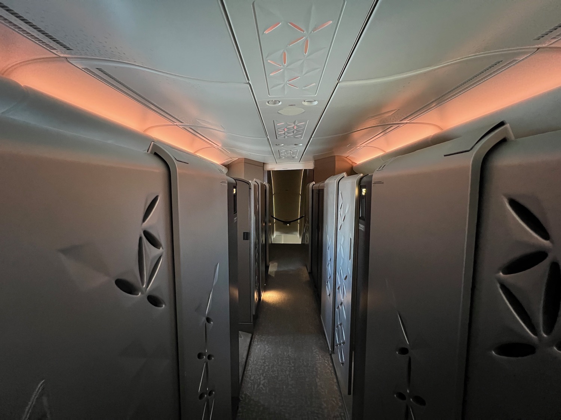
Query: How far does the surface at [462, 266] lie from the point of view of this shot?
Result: Approximately 61.9 cm
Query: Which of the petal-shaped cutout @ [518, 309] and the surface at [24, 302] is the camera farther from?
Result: The petal-shaped cutout @ [518, 309]
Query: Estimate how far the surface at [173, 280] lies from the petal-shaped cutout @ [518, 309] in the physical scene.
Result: Approximately 84.9 cm
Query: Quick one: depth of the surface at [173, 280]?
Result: Approximately 72.9 cm
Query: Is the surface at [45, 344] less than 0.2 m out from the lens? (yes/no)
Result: No
